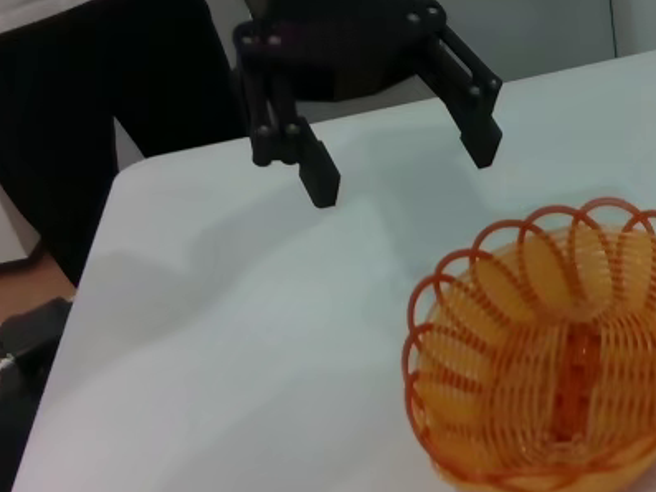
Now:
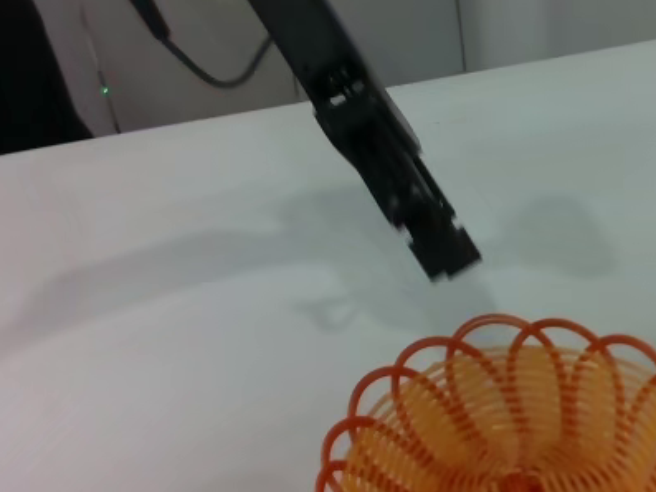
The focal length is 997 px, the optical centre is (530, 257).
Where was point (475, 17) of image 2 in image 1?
out of view
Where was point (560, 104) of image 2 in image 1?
out of view
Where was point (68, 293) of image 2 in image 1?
[217, 294]
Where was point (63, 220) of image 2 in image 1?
[216, 216]
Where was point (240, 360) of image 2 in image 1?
[374, 374]
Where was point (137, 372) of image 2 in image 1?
[277, 381]
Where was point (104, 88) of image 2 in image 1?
hidden
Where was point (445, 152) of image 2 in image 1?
[587, 148]
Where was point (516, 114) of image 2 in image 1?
out of view
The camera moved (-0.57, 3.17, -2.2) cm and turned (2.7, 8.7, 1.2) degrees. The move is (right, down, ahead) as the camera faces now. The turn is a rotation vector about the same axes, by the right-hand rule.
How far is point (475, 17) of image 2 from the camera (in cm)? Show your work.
Same point in image 1: out of view, so can't triangulate
Depth ≈ 168.8 cm
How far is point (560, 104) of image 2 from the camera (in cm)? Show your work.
Same point in image 1: out of view, so can't triangulate
Depth ≈ 74.9 cm
